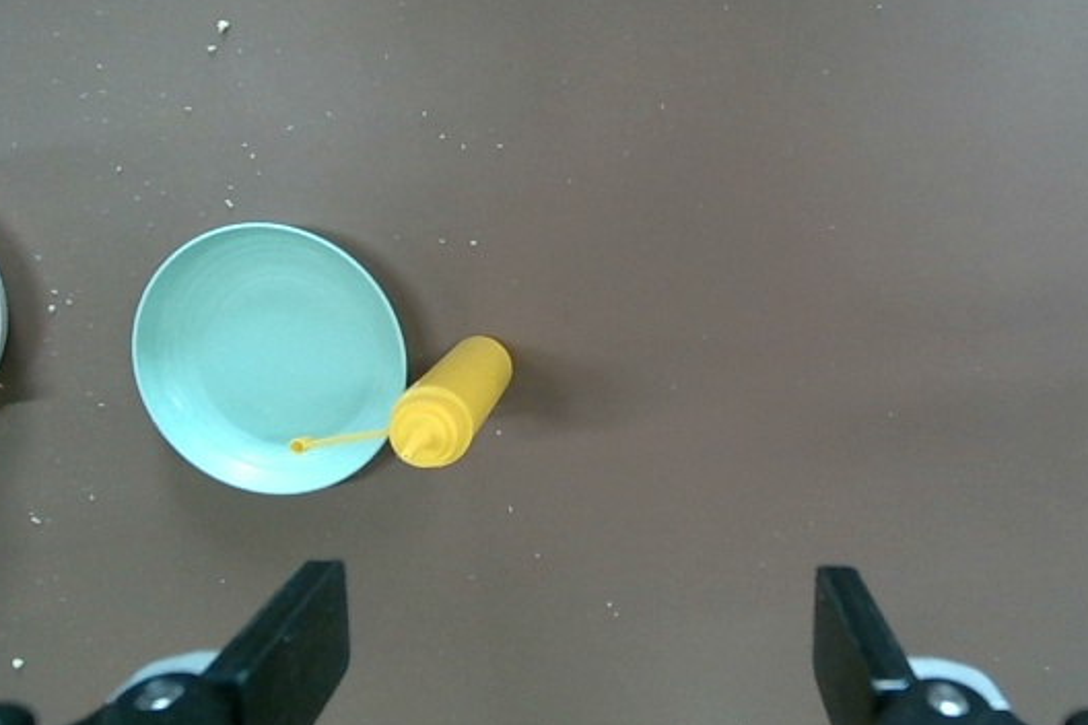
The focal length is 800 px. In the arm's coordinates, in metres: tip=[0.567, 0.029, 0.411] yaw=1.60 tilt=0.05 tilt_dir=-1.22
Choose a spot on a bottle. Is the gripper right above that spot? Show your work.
Bottle: at (437, 415)
Spot straight below the gripper: (647, 301)
Error right in the picture: about -0.110 m
Error up in the picture: about -0.040 m
Picture right, in the arm's axes = (cos(yaw), sin(yaw)) = (cos(1.60), sin(1.60)) = (-0.029, 1.000)
Picture up, in the arm's axes = (-sin(yaw), cos(yaw)) = (-1.000, -0.029)
Move = error right * picture right + error up * picture up = -0.110 * (-0.029, 1.000) + (-0.040) * (-1.000, -0.029) = (0.043, -0.109) m
Goal = tip + move = (0.567, 0.029) + (0.043, -0.109) = (0.610, -0.080) m
Length of the move = sqrt(0.043^2 + (-0.109)^2) = 0.117 m
Lined up (within 0.02 m)? 0.117 >= 0.02, so no
